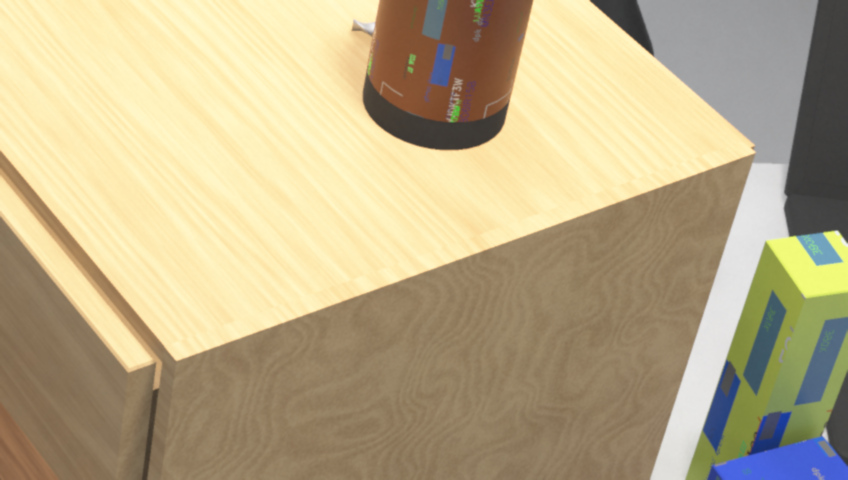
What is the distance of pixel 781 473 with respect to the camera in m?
1.213

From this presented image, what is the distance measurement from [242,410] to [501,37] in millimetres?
182

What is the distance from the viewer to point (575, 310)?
3.266ft

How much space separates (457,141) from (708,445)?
0.369m

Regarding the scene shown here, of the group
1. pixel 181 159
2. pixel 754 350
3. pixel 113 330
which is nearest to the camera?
pixel 113 330

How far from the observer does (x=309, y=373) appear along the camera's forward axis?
0.906 m

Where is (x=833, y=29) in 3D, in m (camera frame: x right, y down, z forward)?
(0.258, -0.133, 1.492)

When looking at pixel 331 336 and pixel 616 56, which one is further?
pixel 616 56

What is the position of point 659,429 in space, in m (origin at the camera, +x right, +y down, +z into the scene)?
(0.110, 0.089, 1.107)

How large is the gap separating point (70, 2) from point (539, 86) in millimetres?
203

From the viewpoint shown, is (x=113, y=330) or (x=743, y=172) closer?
(x=113, y=330)

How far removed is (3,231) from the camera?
36.03 inches

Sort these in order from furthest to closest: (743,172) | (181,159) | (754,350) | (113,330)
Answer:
(754,350) → (743,172) → (181,159) → (113,330)

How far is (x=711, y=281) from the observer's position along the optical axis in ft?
3.445

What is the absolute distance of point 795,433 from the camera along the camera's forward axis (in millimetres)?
1237

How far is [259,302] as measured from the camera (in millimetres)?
883

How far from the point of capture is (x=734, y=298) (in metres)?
1.445

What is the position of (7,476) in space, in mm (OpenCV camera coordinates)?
(-190, 108, 1079)

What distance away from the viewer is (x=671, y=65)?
2.983m

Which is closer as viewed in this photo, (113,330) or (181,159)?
(113,330)

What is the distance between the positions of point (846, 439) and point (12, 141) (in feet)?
1.966

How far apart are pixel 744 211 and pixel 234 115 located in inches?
24.27

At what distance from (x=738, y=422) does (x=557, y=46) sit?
0.952ft
